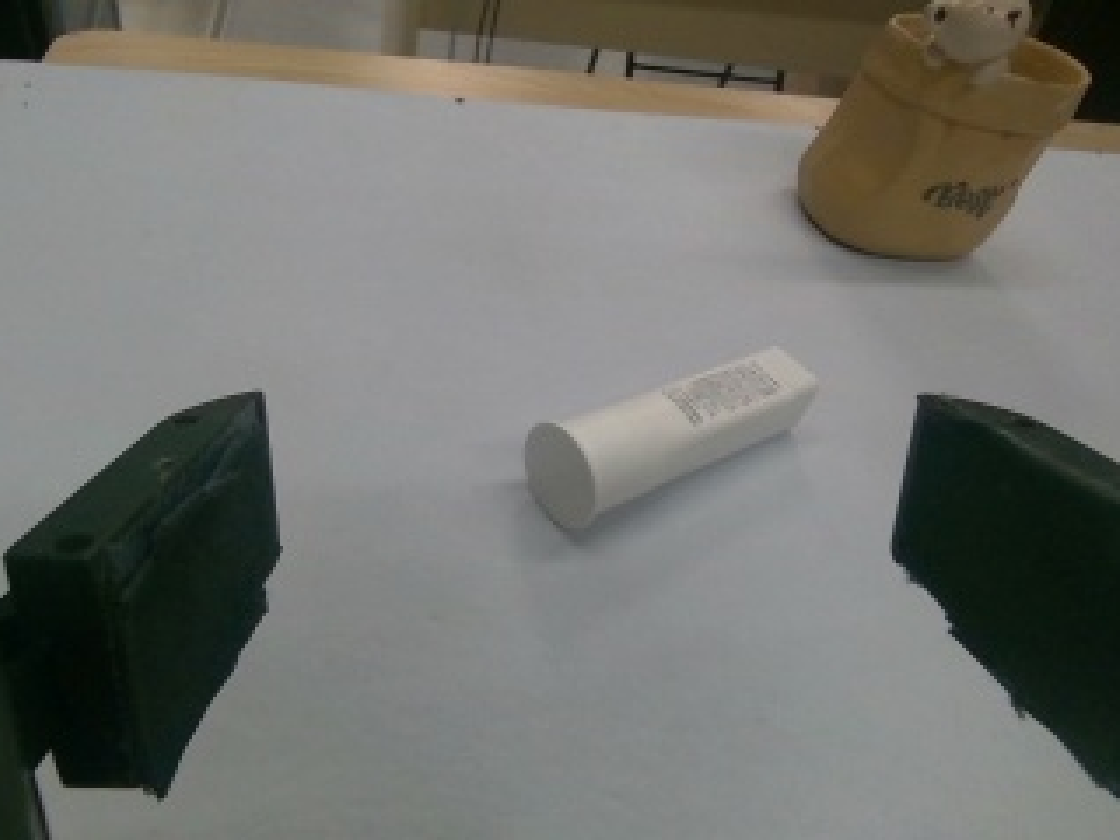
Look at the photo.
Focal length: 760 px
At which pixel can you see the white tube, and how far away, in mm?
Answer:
673,435, 190 millimetres
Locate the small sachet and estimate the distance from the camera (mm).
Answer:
I'd need a view that shows the small sachet, and this one doesn't.
